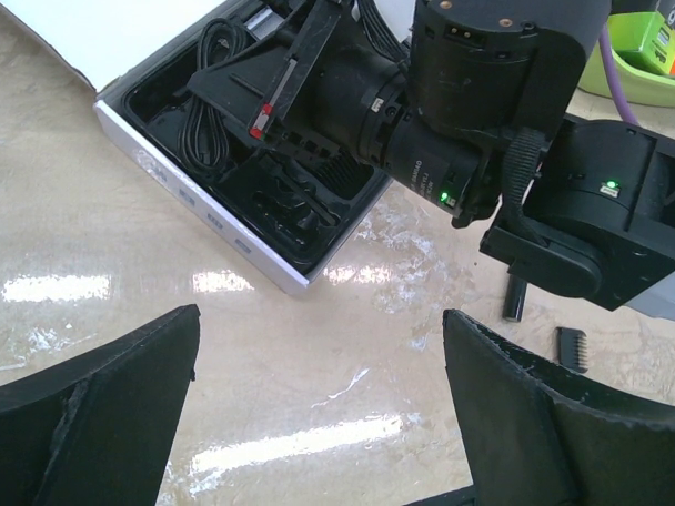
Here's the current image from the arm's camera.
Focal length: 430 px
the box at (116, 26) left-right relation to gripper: left
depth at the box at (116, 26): 32.6cm
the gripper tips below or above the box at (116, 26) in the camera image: below
